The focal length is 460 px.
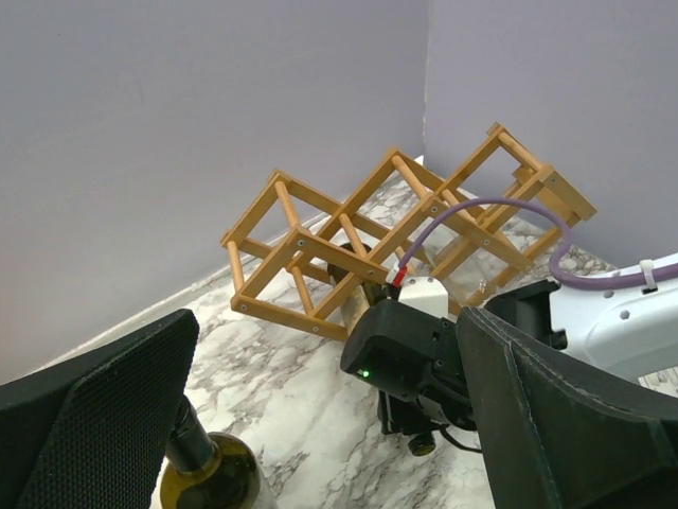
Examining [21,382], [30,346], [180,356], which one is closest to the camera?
[21,382]

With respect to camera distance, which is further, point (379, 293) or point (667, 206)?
point (667, 206)

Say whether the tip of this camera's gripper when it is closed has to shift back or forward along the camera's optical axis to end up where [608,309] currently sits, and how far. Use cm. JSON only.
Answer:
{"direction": "forward", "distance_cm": 12.0}

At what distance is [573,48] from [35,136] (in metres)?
0.724

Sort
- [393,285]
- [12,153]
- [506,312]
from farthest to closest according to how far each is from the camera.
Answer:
[12,153] → [393,285] → [506,312]

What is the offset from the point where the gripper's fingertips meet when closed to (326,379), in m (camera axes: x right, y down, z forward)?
(-0.012, 0.148, 0.470)

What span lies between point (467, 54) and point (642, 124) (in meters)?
0.316

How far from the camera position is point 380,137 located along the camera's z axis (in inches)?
35.85

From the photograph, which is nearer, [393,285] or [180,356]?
[180,356]

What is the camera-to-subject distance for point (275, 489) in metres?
0.517

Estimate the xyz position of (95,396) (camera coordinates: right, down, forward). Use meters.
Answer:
(-0.047, 0.028, 0.089)

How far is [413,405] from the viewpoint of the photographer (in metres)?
0.443

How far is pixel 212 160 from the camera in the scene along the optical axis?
2.257ft

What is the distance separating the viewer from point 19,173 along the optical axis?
0.532m

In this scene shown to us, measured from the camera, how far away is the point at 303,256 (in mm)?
667

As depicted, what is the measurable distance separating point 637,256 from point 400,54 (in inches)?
21.10

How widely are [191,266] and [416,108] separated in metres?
0.543

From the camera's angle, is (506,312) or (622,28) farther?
(622,28)

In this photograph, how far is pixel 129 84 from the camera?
56.1cm

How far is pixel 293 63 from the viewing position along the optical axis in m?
0.695

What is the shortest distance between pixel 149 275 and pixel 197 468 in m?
0.469

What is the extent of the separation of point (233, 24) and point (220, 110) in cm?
11.3

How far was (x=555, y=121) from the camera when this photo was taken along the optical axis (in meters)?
0.744

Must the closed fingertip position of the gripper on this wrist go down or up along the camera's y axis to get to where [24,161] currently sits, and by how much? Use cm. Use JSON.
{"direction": "up", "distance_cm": 12.7}

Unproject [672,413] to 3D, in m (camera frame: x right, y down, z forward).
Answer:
(0.048, 0.023, 0.064)

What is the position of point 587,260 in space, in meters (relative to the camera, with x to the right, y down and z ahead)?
(0.411, 0.010, 0.746)

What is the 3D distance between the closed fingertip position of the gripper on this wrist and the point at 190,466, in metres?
0.215
